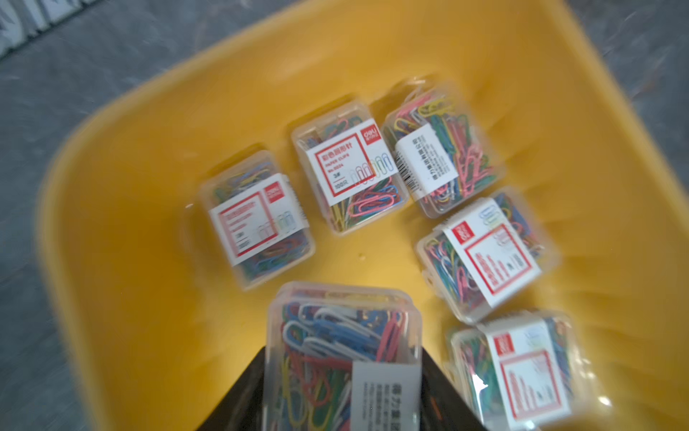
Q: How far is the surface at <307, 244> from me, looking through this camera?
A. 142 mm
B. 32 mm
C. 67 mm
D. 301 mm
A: A
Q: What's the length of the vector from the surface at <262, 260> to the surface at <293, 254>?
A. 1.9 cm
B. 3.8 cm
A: A
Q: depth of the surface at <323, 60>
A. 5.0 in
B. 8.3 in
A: A
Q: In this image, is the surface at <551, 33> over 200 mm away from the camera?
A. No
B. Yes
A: A
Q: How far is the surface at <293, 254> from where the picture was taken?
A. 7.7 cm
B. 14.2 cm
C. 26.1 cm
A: B
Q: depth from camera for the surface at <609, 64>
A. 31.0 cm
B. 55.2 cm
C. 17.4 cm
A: C
